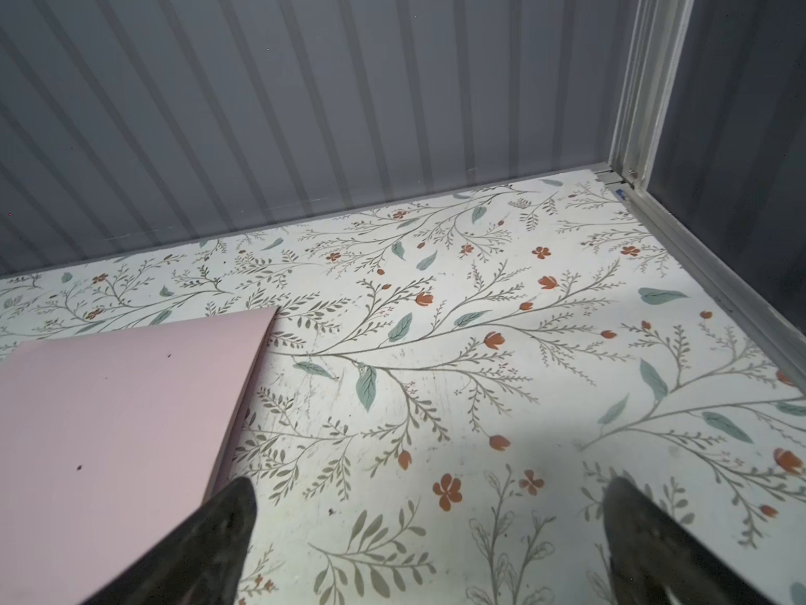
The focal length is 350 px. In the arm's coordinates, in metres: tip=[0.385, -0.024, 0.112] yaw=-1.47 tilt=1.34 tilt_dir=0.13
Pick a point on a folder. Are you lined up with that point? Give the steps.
Folder: pixel (86, 436)
Spot straight below the gripper: (456, 597)
Gap right in the image ≈ -0.269 m
Gap up in the image ≈ 0.100 m
Image right, in the arm's axes = (cos(yaw), sin(yaw)) = (cos(-1.47), sin(-1.47)) = (0.101, -0.995)
Image up, in the arm's axes = (-sin(yaw), cos(yaw)) = (0.995, 0.101)
Move = gap right × image right + gap up × image up = -0.269 × (0.101, -0.995) + 0.100 × (0.995, 0.101) = (0.072, 0.278) m
Goal = tip + move = (0.385, -0.024) + (0.072, 0.278) = (0.457, 0.254) m
Length of the move = √(0.072² + 0.278²) = 0.287 m
Lined up (within 0.02 m)? 0.287 ≥ 0.02, so no
